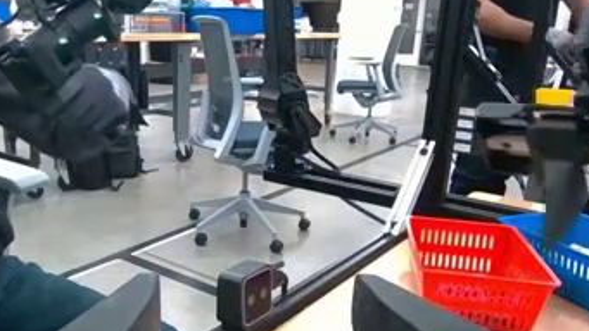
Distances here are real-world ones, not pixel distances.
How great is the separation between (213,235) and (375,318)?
9.607 ft

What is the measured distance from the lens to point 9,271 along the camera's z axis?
89.6 cm

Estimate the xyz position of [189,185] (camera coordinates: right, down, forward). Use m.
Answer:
(-0.750, 0.140, 3.880)

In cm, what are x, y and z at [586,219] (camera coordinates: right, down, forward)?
(32.4, 6.3, 68.0)

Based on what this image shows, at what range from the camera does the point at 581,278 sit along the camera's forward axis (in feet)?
1.868

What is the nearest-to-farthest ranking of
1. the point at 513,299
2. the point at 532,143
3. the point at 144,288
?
the point at 144,288, the point at 532,143, the point at 513,299

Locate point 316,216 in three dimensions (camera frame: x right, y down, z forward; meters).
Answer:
(0.118, 0.307, 3.380)

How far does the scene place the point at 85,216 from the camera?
10.212ft

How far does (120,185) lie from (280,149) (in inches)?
121.18

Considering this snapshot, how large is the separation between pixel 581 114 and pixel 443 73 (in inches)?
16.13

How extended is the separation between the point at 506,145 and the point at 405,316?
0.363m

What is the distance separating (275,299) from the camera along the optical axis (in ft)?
1.726

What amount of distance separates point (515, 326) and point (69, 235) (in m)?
2.708

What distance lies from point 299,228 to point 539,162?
2.779 metres

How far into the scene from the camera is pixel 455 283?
20.20 inches

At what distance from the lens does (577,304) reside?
581 millimetres

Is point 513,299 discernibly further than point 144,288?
Yes

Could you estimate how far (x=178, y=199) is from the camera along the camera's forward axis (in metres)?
3.554

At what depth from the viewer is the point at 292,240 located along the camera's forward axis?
297.4 centimetres

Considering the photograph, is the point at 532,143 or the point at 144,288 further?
the point at 532,143

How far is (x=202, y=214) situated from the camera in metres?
3.142

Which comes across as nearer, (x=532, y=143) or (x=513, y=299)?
(x=532, y=143)

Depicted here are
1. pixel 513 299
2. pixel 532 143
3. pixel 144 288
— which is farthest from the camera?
pixel 513 299
